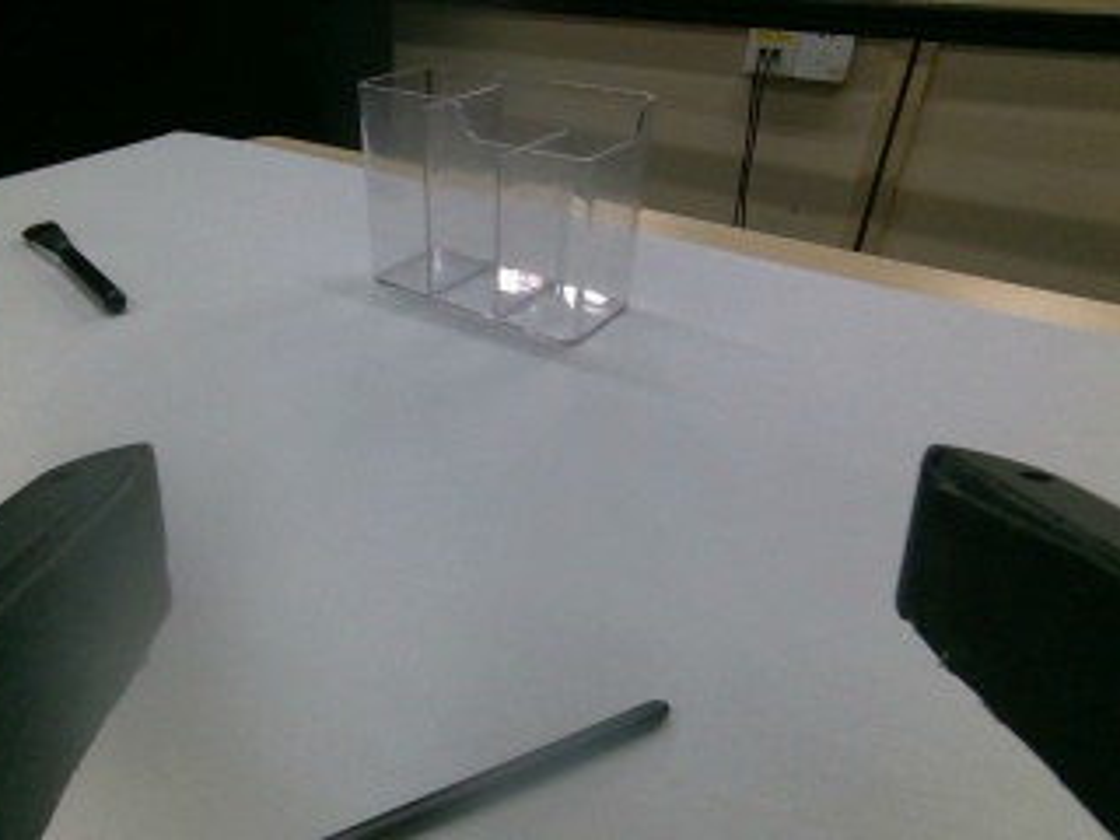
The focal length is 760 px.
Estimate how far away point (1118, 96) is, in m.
1.118
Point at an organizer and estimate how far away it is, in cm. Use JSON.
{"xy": [505, 155], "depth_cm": 31.9}
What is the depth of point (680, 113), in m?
1.452
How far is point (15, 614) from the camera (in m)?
0.061
